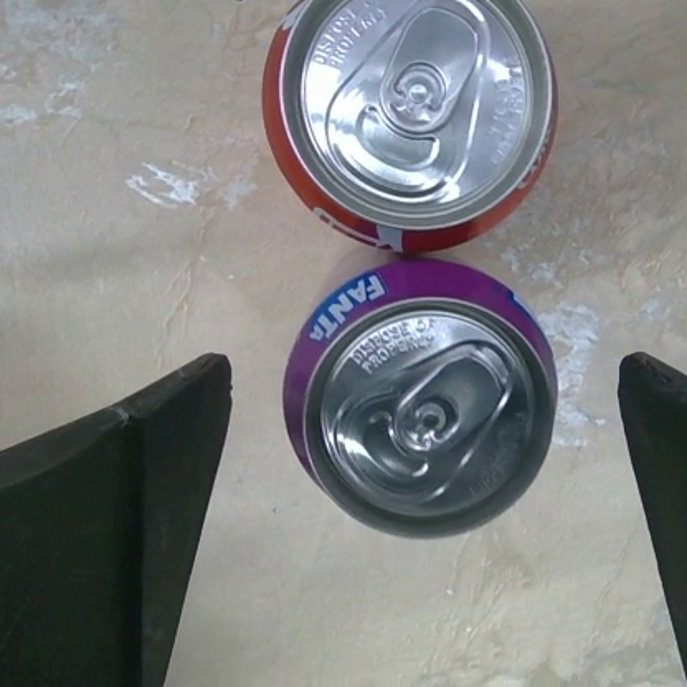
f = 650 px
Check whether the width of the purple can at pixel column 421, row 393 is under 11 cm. yes
